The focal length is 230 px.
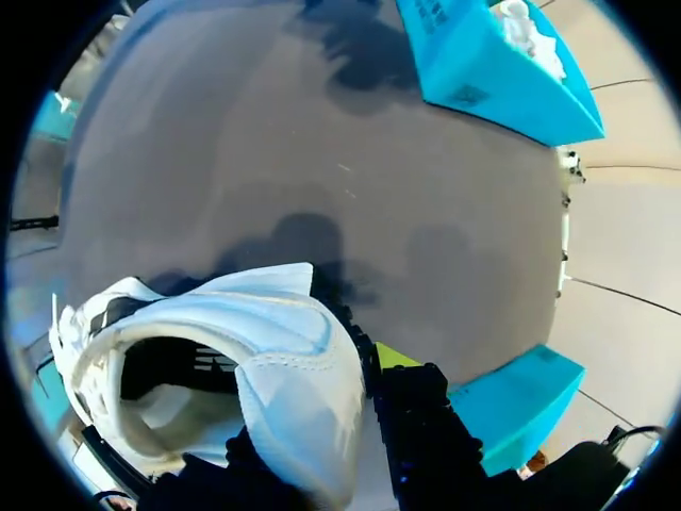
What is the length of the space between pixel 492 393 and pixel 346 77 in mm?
472

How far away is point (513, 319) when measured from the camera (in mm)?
296

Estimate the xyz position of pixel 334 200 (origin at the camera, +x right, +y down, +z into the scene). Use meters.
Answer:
(-0.020, -0.059, 0.209)

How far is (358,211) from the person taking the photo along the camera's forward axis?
21.6 cm

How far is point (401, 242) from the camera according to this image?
0.231 m

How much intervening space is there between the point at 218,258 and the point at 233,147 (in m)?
0.113

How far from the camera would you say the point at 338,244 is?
0.218 m

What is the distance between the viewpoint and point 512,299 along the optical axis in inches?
11.28

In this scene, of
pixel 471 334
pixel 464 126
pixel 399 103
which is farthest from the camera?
pixel 471 334

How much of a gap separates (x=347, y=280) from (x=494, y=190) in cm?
22.6

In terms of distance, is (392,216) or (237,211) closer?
(237,211)

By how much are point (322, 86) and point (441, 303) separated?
285mm

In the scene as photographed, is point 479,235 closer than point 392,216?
No

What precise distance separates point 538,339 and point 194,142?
649 millimetres

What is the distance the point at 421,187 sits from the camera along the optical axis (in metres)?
0.225

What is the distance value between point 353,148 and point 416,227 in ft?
0.345

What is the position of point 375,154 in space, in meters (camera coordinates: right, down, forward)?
(0.020, -0.109, 0.209)

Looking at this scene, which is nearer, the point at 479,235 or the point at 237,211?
the point at 237,211

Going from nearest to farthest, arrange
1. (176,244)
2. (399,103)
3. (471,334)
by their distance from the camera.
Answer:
1. (176,244)
2. (399,103)
3. (471,334)

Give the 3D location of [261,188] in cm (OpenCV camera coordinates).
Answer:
(-9.0, -7.0, 19.3)

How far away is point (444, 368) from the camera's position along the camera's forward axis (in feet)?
0.910

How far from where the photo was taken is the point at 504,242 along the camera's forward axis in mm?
264

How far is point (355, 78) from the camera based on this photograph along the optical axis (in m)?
0.189
